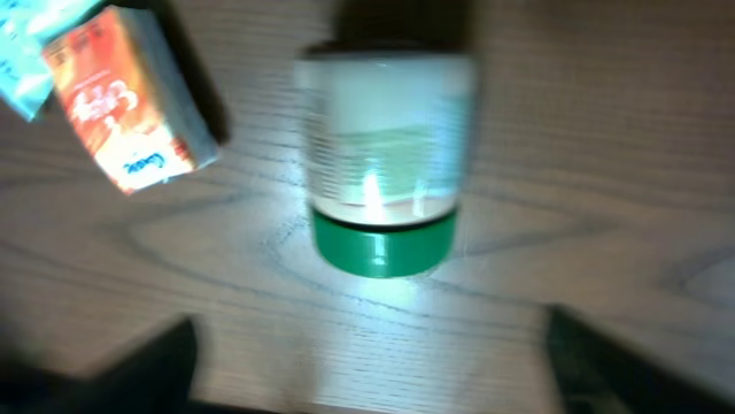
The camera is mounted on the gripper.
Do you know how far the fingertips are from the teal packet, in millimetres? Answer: The gap is 187 millimeters.
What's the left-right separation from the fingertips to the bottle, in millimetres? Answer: Roughly 8 millimeters right for the bottle.
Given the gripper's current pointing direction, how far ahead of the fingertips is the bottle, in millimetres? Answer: The bottle is 53 millimeters ahead.
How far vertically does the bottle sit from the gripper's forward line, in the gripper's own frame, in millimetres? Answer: About 54 millimeters up.
